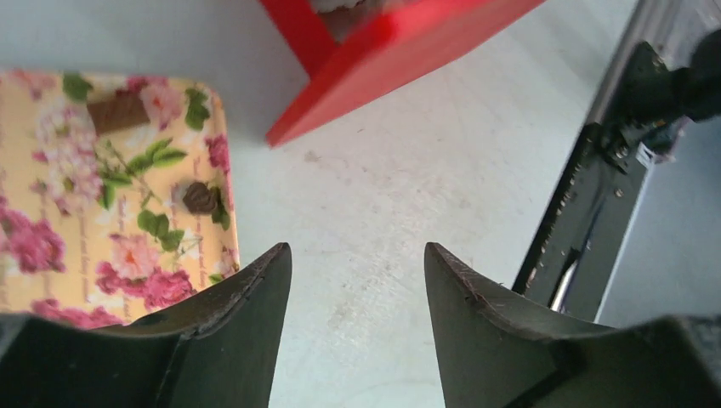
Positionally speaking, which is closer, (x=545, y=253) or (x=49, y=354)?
(x=49, y=354)

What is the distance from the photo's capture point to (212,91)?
11.15 inches

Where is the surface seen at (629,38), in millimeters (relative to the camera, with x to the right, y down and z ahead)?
(387, -242, 526)

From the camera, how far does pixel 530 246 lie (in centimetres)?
42.9

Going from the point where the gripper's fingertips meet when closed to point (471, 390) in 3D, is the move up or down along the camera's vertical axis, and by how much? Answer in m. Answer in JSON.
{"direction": "down", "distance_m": 0.026}

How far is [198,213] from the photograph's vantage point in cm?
28.4

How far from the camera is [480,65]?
414 millimetres

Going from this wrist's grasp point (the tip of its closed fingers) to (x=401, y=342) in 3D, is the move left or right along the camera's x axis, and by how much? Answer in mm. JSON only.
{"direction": "right", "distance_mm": 40}

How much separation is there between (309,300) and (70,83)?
0.239 meters

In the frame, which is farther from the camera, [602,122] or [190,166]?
[602,122]

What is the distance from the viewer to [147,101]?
0.907ft

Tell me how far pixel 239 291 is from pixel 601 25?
0.616 metres

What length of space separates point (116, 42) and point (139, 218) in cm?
13.5

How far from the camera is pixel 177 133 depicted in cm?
28.3

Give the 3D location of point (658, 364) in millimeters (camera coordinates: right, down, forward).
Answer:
(30, 16, 36)

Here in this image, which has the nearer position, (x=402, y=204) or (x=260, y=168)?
(x=260, y=168)

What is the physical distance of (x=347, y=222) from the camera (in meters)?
0.338

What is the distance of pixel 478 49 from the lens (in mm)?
414

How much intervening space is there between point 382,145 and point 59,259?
27.0 centimetres

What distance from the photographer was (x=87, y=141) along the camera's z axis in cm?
25.9

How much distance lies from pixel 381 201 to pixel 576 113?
311 mm

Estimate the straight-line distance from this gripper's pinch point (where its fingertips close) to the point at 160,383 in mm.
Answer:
99

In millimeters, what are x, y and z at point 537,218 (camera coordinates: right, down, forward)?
(208, 17, 435)

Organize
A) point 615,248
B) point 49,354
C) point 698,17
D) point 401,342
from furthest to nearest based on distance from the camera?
point 698,17 > point 615,248 > point 401,342 > point 49,354

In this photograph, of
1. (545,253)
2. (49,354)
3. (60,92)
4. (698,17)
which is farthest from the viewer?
(698,17)

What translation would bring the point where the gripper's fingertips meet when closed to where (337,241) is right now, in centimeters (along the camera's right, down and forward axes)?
(-2.1, 1.6, 18.4)

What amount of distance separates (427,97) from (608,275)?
336 millimetres
